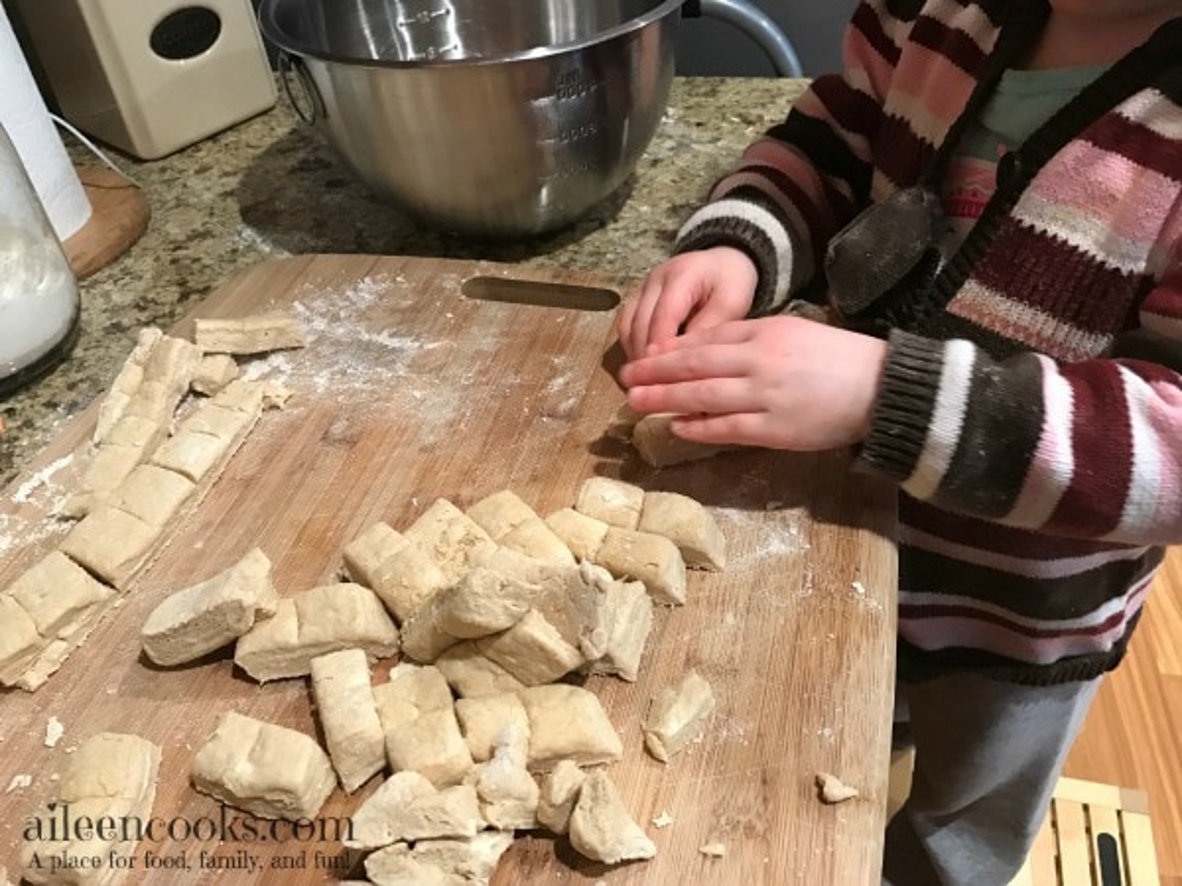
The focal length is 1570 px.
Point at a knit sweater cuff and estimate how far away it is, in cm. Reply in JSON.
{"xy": [905, 404], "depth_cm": 71.7}
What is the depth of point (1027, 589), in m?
0.827
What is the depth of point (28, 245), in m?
0.892
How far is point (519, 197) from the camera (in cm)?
94.5
